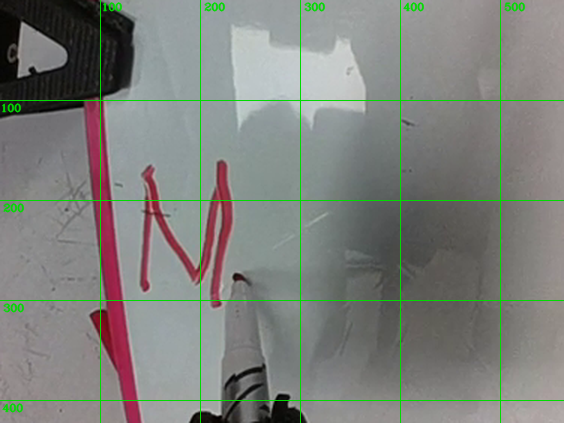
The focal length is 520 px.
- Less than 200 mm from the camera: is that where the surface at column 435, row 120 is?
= yes
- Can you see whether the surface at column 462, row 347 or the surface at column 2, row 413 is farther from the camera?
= surface at column 2, row 413
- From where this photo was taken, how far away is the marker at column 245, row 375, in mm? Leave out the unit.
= 103
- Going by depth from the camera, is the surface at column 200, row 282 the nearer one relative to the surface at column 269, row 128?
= no
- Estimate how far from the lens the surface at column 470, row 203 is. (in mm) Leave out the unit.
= 119
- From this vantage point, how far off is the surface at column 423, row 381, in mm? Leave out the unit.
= 140
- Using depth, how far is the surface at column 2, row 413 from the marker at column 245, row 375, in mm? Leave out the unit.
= 269
